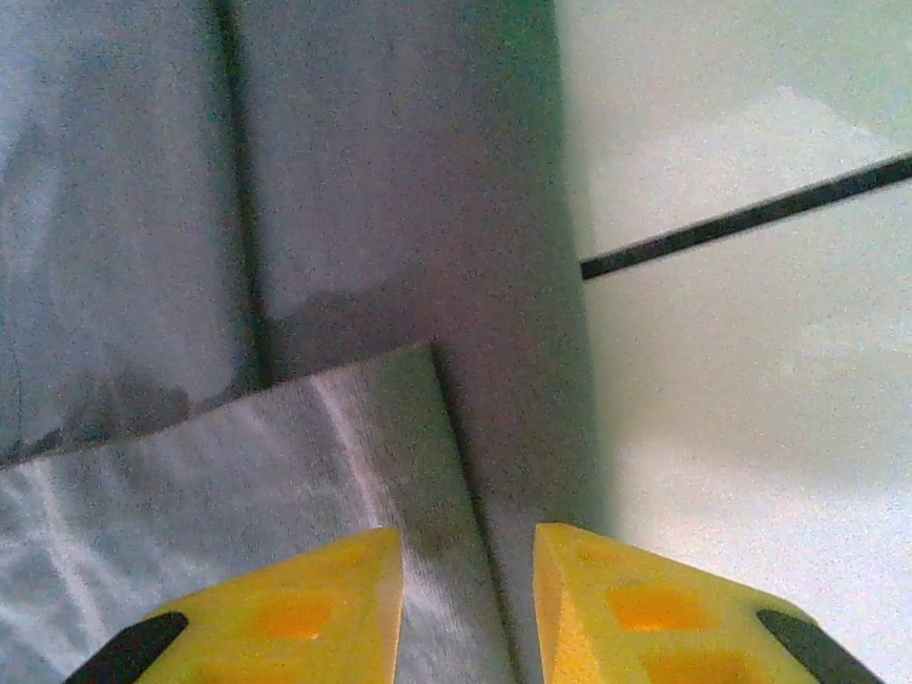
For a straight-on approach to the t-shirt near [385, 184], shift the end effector 2.0 cm to the left and 4.6 cm up.
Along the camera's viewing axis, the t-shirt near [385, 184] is 14.1 cm out.
